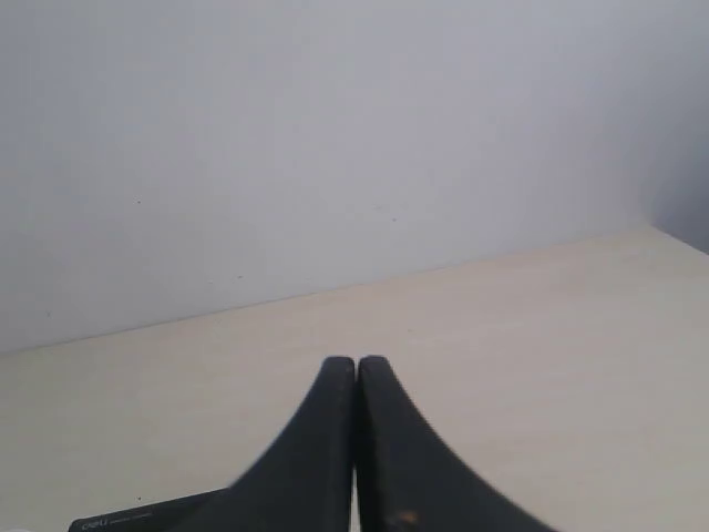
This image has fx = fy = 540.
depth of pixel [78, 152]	60 centimeters
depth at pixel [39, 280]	66 centimeters
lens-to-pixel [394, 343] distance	58 centimeters
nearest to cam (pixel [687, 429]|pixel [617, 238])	pixel [687, 429]
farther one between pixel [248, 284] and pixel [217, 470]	pixel [248, 284]
